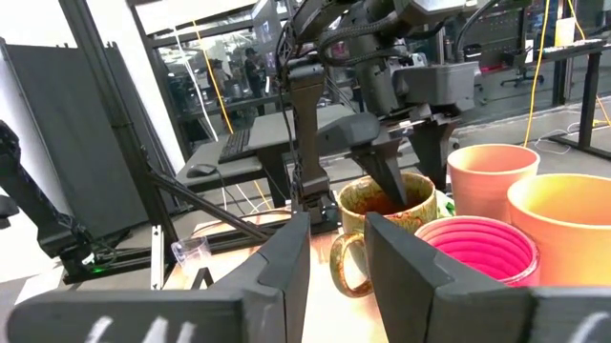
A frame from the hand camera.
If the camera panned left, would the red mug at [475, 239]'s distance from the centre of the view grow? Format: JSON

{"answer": "yes"}

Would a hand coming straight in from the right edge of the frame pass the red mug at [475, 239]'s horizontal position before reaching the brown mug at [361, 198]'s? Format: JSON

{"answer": "yes"}

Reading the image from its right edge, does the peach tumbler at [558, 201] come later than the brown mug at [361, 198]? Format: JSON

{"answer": "no"}

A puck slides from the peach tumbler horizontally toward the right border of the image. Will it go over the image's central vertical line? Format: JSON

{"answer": "no"}

